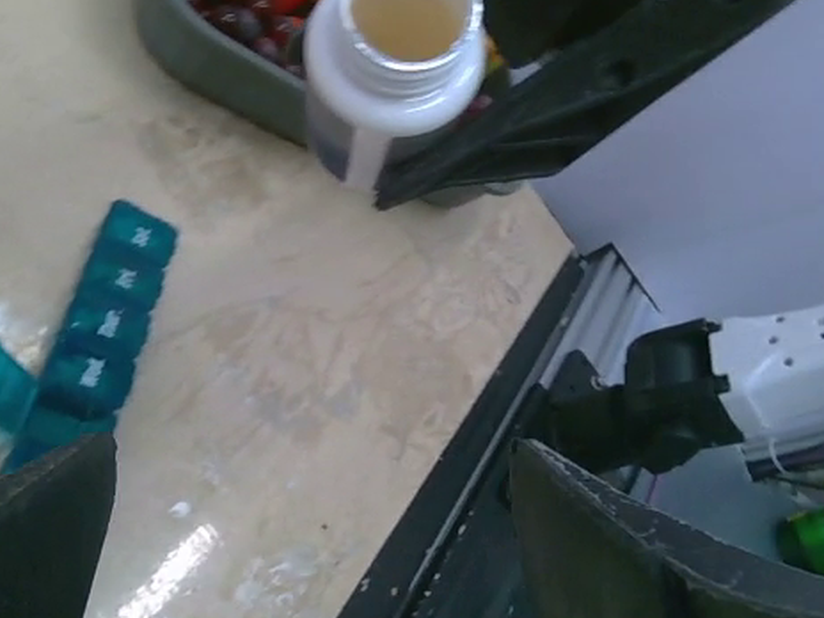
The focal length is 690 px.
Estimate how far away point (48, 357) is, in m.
0.324
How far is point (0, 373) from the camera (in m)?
0.284
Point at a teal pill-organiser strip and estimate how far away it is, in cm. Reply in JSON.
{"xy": [80, 389], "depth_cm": 32.0}
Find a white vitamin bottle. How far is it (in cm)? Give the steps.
Location: (393, 38)
Edges: (304, 62), (483, 62)
Apparent span = 483 - 304 = 179 px
True span: about 4.9 cm
Distance from the camera = focal length * true span / apparent span = 690 * 4.9 / 179 = 18.9 cm
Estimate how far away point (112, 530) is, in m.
0.329
